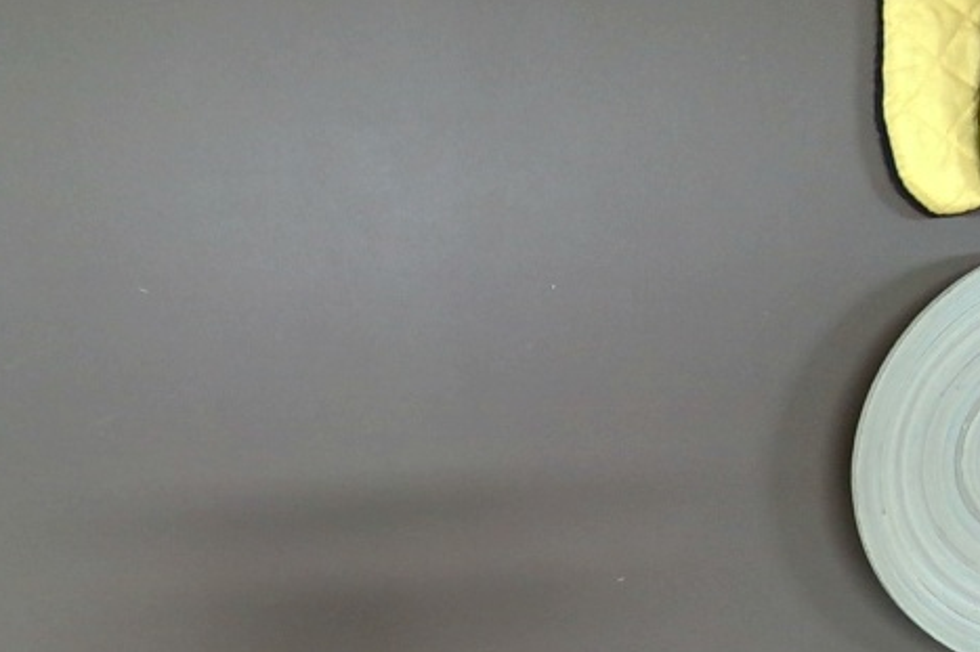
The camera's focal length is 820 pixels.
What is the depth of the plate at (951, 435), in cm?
55.7
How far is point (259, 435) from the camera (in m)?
0.560
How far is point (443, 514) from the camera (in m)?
0.572
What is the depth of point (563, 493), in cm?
57.0
